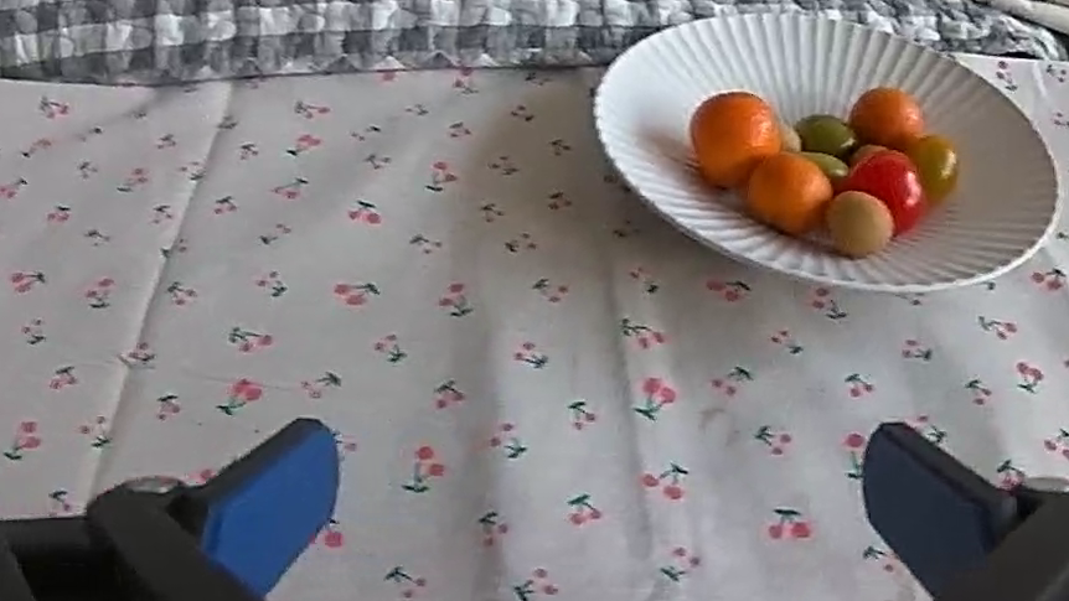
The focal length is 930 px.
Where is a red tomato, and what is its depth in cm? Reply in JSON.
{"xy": [884, 174], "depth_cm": 38.3}
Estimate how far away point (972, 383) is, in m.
0.342
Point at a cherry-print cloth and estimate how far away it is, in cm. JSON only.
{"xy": [602, 431], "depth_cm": 32.2}
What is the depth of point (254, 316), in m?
0.352
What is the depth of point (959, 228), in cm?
38.7
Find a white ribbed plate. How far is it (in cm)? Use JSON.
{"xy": [809, 62], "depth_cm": 47.9}
